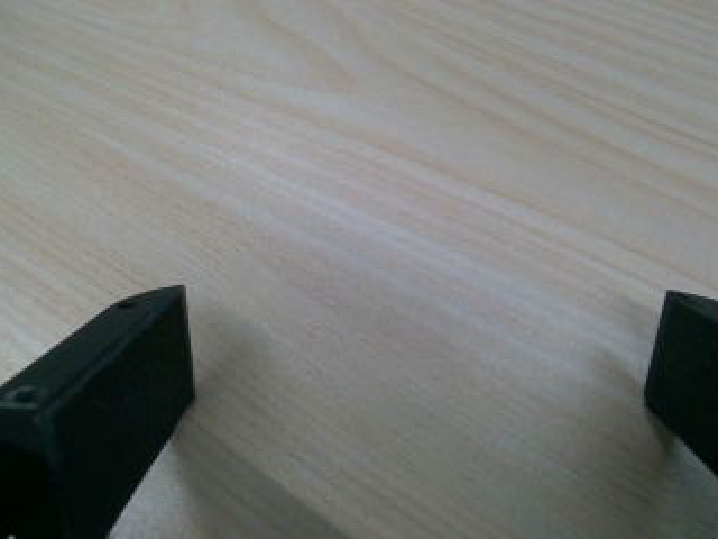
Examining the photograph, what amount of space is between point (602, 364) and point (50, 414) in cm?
9.5

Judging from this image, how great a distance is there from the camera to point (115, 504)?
0.06m

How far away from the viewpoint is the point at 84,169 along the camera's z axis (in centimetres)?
12.5

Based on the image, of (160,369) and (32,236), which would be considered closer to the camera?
(160,369)

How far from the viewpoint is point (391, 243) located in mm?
113

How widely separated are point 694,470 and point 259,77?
139 mm

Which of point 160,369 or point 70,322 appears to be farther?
point 70,322

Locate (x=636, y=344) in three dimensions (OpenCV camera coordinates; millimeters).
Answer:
(58, 16, 101)

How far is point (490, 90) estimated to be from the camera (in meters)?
0.14

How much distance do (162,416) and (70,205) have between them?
7.2 centimetres

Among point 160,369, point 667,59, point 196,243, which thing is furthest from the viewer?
point 667,59

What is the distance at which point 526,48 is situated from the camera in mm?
144

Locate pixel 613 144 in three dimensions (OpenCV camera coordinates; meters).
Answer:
(0.067, -0.033, 0.126)

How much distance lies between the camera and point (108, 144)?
0.13m

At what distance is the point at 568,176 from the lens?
0.12 m

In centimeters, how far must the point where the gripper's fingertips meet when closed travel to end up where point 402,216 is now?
2.0

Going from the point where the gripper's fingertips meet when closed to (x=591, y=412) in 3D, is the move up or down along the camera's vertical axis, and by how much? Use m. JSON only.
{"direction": "down", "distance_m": 0.022}

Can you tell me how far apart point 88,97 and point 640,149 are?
0.494ft

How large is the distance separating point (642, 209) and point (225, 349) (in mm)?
103

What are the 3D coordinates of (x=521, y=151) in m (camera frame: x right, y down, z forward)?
(0.042, -0.031, 0.125)

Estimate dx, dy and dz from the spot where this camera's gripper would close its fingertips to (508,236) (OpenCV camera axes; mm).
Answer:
(24, -14, 1)

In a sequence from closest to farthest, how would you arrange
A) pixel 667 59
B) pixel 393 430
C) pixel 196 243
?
pixel 393 430 → pixel 196 243 → pixel 667 59

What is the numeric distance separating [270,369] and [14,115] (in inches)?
4.09

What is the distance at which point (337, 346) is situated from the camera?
0.10m

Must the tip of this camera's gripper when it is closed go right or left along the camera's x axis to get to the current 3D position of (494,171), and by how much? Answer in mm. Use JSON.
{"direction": "right", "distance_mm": 23}

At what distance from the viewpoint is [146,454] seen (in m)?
0.07
